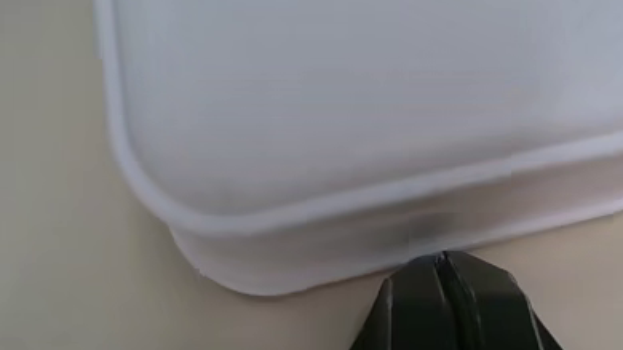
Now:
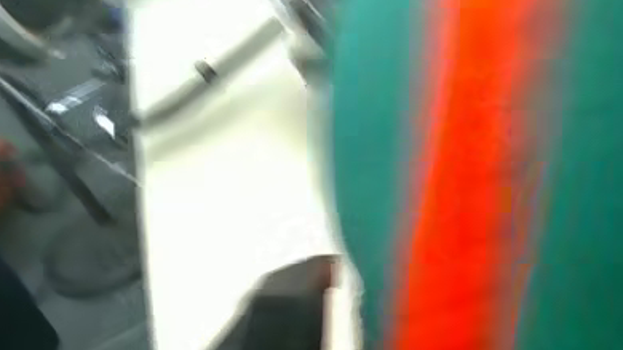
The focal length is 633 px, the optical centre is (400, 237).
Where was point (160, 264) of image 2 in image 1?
out of view
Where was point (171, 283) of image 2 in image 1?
out of view
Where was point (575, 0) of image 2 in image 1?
out of view
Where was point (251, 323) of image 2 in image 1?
on the gripper
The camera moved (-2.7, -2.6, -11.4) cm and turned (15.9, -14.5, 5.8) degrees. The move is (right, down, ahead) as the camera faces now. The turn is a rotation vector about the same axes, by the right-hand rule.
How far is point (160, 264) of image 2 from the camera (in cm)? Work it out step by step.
Match in image 1: out of view, so can't triangulate
Depth ≈ 30.7 cm
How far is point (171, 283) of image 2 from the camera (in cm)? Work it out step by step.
Match in image 1: out of view, so can't triangulate
Depth ≈ 29.7 cm
